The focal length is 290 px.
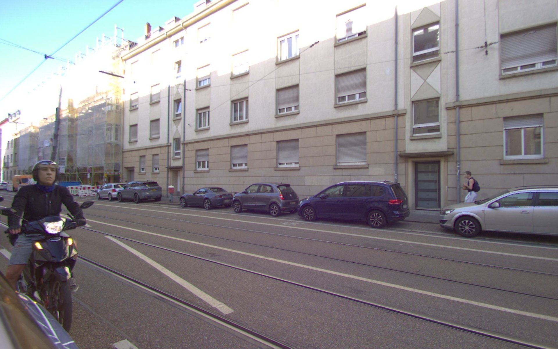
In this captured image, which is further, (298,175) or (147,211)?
(298,175)

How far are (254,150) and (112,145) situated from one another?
1912cm

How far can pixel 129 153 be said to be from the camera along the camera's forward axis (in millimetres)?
30263

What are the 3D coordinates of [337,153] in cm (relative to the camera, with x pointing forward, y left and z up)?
(1574, -341, 103)

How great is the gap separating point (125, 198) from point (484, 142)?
900 inches

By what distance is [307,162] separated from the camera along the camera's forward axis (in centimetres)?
1673

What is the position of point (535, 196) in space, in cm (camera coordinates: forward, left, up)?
(782, -704, -60)

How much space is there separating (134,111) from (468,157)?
1149 inches

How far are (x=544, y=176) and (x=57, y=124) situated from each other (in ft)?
157

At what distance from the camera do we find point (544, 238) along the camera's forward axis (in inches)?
321

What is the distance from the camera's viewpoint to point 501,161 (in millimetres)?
11257

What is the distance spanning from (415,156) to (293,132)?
6.95 meters

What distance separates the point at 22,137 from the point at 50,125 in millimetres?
16202

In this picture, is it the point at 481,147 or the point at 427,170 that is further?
the point at 427,170

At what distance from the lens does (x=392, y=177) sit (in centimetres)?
1376

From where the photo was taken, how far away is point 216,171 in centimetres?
2165

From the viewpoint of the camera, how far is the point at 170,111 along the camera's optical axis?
2572 centimetres

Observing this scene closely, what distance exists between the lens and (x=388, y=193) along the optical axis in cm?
1015

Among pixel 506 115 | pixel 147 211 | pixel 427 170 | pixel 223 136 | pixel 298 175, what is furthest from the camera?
pixel 223 136

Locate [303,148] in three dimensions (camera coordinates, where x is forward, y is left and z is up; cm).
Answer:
(1694, -169, 142)

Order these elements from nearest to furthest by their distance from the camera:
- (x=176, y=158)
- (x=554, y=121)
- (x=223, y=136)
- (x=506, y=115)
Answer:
(x=554, y=121) → (x=506, y=115) → (x=223, y=136) → (x=176, y=158)

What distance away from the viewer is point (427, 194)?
43.8 feet
